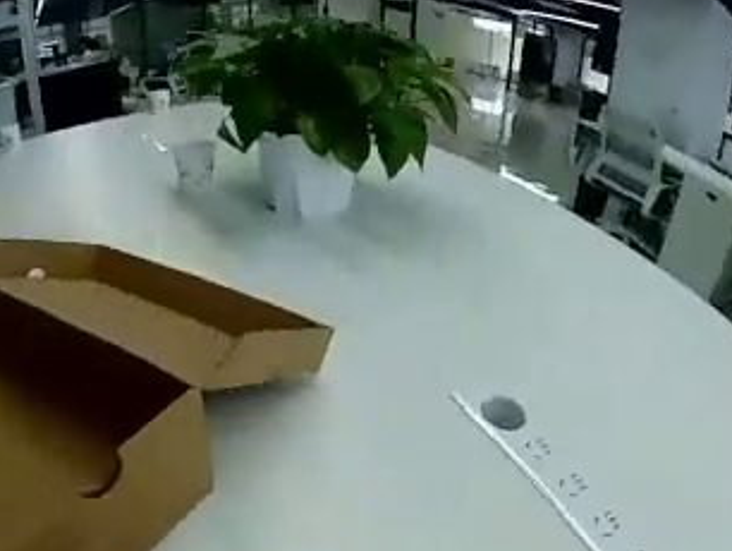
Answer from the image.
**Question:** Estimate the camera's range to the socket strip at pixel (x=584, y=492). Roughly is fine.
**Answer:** It's about 345 mm away.

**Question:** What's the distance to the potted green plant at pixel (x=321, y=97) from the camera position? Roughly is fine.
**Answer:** Maybe 623 mm.

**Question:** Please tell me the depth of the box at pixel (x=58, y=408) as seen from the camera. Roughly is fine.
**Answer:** Somewhere near 344 mm.

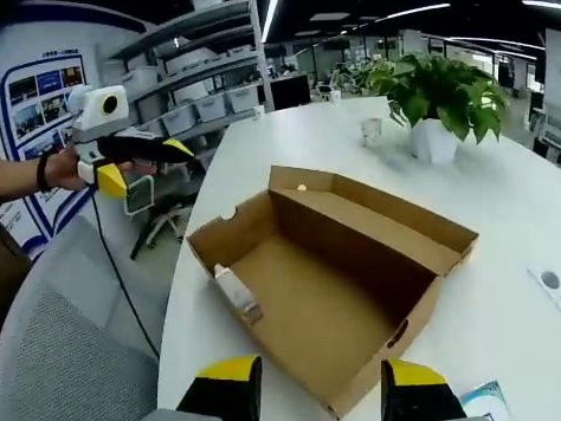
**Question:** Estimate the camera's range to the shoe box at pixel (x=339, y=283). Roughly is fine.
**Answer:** It's about 317 mm away.

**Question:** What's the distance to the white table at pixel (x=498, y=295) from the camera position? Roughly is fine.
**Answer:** Maybe 225 mm.

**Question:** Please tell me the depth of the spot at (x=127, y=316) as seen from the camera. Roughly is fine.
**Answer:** Somewhere near 300 mm.

